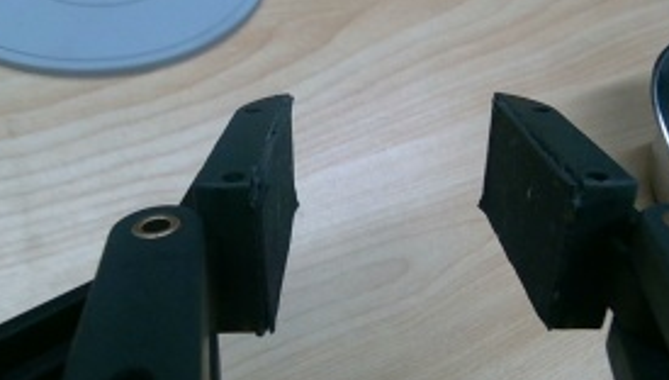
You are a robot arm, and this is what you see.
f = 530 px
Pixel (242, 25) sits twenty-five centimetres from the camera.
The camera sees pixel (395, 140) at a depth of twenty-three centimetres.
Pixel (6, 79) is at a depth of twenty-two centimetres.
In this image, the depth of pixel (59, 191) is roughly twenty centimetres.
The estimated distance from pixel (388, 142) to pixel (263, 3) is ten centimetres.
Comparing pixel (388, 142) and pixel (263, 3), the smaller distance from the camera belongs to pixel (388, 142).
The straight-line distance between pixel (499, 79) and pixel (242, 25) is thirteen centimetres.
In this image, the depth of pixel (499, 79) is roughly twenty-six centimetres.
